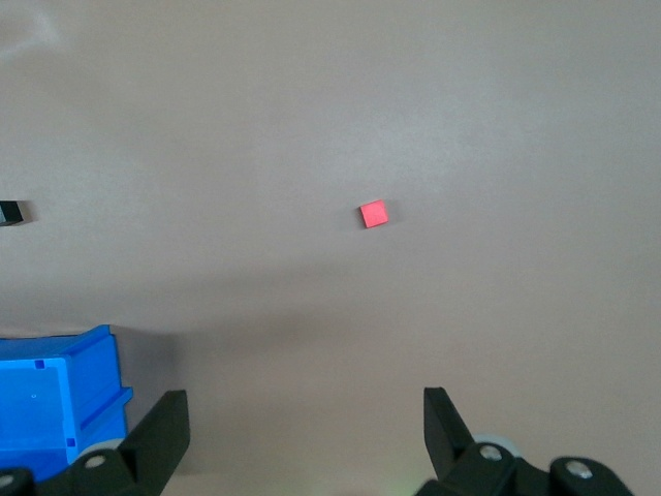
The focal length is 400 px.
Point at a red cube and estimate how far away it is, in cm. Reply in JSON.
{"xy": [374, 214], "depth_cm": 62.4}
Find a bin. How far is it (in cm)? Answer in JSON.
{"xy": [52, 398], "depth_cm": 68.6}
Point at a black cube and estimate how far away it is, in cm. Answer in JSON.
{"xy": [10, 213], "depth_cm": 65.8}
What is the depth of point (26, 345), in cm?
64.2
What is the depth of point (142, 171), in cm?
66.1
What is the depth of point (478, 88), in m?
0.623
